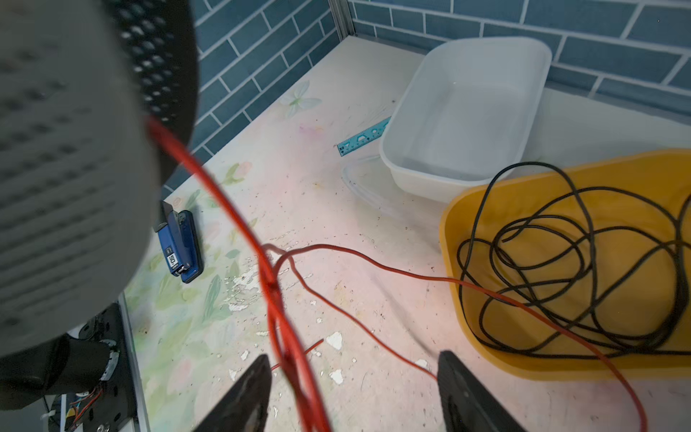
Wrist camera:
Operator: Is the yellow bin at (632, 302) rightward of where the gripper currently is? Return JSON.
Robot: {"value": true}
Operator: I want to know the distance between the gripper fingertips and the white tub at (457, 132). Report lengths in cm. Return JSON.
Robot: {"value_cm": 37.4}
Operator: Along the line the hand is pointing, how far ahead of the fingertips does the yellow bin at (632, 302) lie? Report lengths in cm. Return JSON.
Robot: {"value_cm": 10.8}
